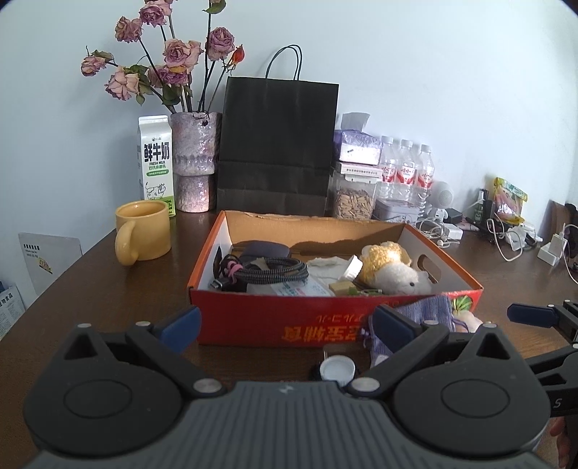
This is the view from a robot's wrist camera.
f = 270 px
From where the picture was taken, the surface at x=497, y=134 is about 0.67 metres away.
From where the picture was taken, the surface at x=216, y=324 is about 0.24 metres away.
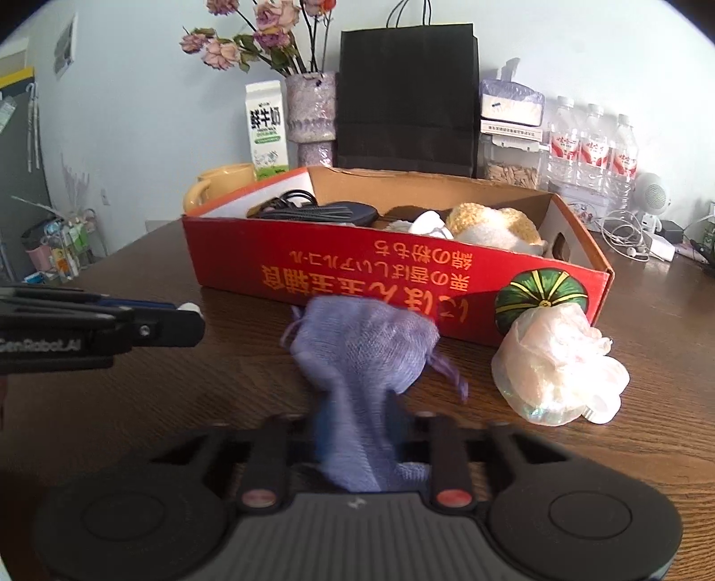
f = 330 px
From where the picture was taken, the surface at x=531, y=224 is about 0.29 metres away.
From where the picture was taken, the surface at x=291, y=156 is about 0.68 metres away.
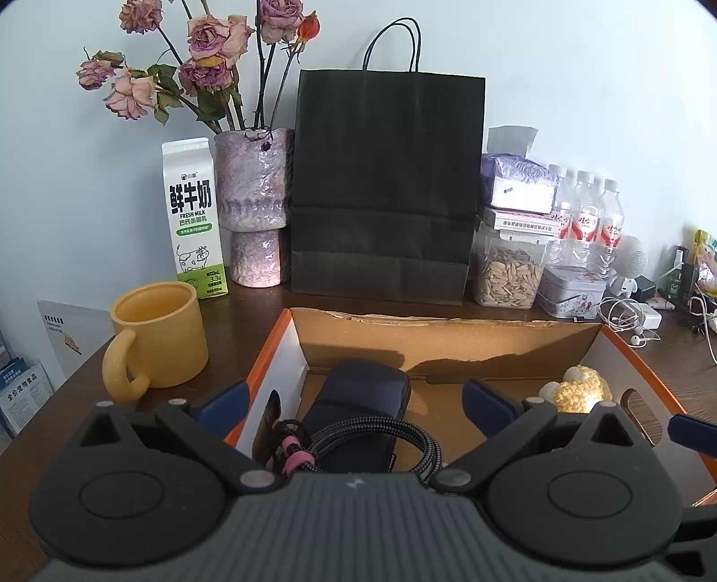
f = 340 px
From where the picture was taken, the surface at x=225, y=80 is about 0.33 metres away.
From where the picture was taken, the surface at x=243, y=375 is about 0.32 metres away.
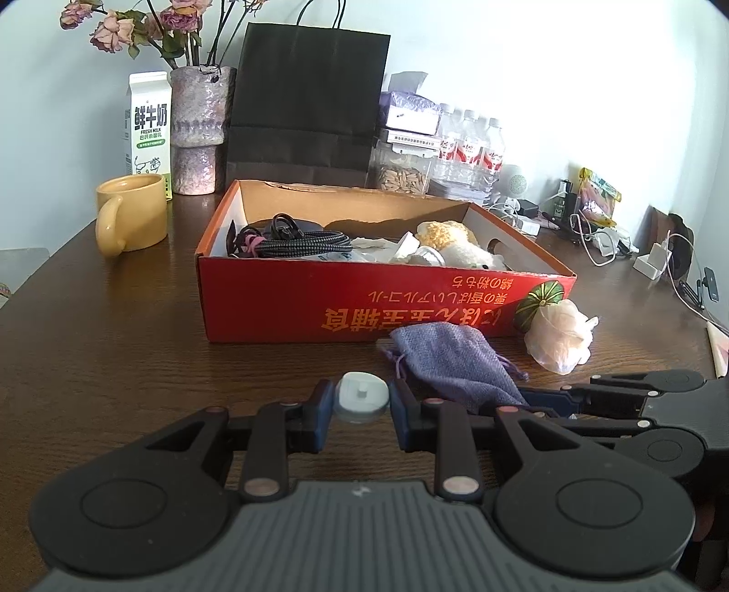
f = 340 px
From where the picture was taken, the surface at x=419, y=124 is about 0.54 metres away.
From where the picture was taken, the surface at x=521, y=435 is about 0.08 metres away.
